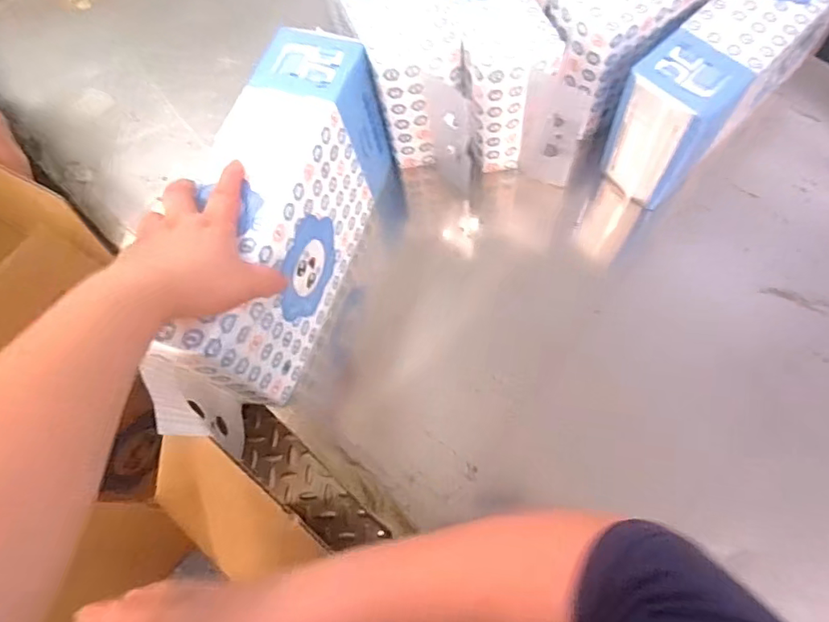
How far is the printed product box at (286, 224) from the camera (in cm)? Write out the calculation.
Edge pixels: (363, 46), (178, 362)
True size: about 35.0 cm
Size in the image = sqrt((363 - 178)^2 + (362 - 46)^2) = 366 px
Focal length: about 500 px
Depth = focal length * true size / size in the image = 500 * 35.0 / 366 = 47.8 cm
